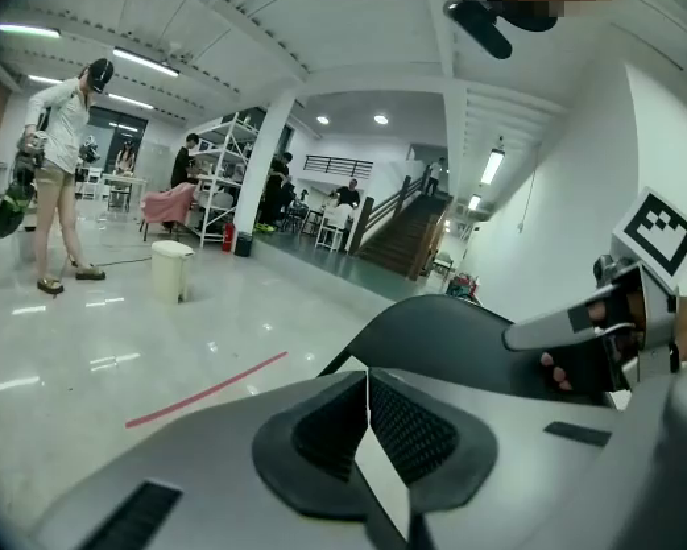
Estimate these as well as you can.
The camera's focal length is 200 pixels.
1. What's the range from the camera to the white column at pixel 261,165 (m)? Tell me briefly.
Somewhere near 2.76 m.
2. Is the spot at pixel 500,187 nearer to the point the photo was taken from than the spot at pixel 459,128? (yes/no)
no
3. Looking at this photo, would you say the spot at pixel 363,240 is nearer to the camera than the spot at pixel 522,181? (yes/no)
no
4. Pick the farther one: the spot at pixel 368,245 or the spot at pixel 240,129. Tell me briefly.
the spot at pixel 368,245
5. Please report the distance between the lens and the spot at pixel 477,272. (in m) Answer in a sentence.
I'd say 3.88 m.
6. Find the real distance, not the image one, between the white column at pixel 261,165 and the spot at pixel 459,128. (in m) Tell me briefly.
Just about 2.94 m.
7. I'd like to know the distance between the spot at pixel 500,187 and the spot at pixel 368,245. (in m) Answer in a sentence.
They're about 3.34 m apart.
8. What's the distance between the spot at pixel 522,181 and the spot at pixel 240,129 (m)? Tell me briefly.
Close to 4.55 m.
